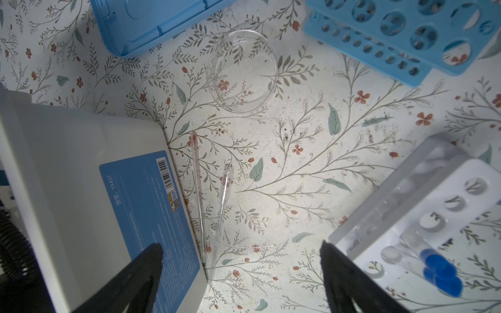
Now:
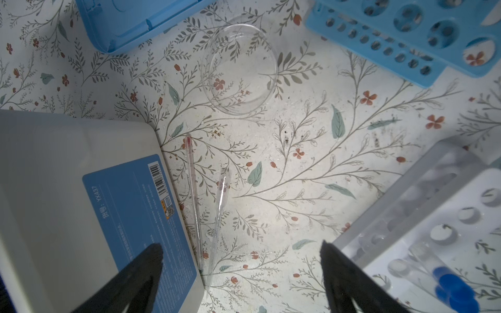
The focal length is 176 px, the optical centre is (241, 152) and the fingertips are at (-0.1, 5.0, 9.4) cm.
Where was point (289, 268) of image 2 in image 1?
[289, 261]
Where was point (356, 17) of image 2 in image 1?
[348, 23]
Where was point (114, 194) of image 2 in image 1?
[126, 184]
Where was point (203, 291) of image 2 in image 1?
[206, 285]
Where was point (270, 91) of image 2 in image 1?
[270, 91]
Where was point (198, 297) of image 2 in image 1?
[200, 290]
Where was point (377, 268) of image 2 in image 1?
[371, 256]
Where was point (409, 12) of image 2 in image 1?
[397, 19]
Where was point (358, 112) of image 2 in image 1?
[352, 110]
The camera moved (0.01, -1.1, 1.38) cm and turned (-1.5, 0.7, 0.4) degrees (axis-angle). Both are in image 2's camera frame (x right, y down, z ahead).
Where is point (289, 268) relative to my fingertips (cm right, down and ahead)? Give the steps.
Same point in image 1: (289, 261)
Lens distortion: small
Corrected for the turn = (289, 261) rotated by (1.5, -0.7, -0.4) degrees = (287, 254)
Shift in y = 254 - 268 = -14 px
Pixels from centre = 254 - 152 = 102 px
Depth = (focal length × move down - pixels from centre × move ahead) / shift = (176 × (-1.1) - 102 × 1.38) / (-14) = (-193.6 - 140.76) / (-14) = -334.36 / (-14) = 23.9 cm
Right of the camera ≈ 6.5 cm
Down from the camera ≈ 14.8 cm
Offset = (right, down, depth) - fingertips = (6.5, 14.8, 23.9) - (-0.1, 5.0, 9.4) = (6.6, 9.8, 14.5) cm
Between the fingers? no
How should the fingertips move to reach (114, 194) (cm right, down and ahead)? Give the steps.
Same point in image 1: (126, 184)
Lens distortion: small
Corrected for the turn = (126, 184) rotated by (1.5, -0.7, -0.4) degrees = (124, 180)
Shift in y = 180 - 194 = -14 px
Pixels from centre = 180 - 152 = 28 px
Depth = (focal length × move down - pixels from centre × move ahead) / shift = (176 × (-1.1) - 28 × 1.38) / (-14) = (-193.6 - 38.64) / (-14) = -232.24 / (-14) = 16.6 cm
Right of the camera ≈ -12.0 cm
Down from the camera ≈ 3.7 cm
Offset = (right, down, depth) - fingertips = (-12.0, 3.7, 16.6) - (-0.1, 5.0, 9.4) = (-11.9, -1.3, 7.2) cm
Between the fingers? no
